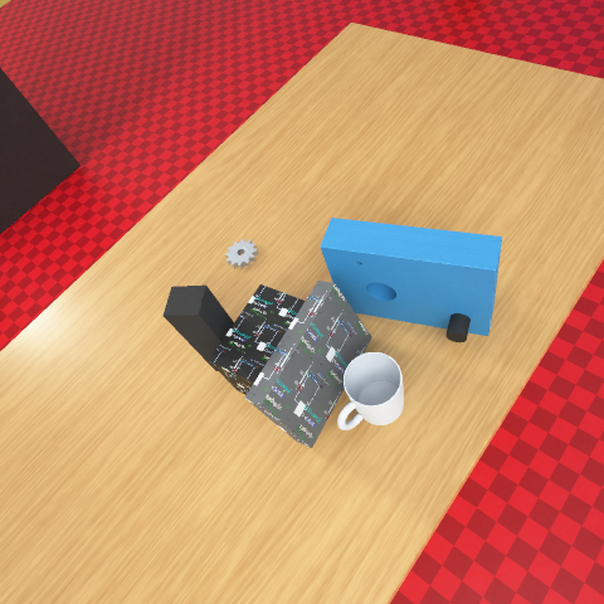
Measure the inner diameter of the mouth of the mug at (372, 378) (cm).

6.9 cm

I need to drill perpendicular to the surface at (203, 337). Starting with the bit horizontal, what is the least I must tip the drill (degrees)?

0 degrees

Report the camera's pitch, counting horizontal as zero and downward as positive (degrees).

54 degrees

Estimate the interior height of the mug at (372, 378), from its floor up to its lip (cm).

7.9 cm

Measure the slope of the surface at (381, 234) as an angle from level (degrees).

0 degrees

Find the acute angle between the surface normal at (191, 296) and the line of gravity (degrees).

0 degrees

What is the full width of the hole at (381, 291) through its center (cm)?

4.3 cm

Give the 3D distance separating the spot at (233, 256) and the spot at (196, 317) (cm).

26.4 cm

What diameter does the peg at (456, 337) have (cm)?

2.7 cm

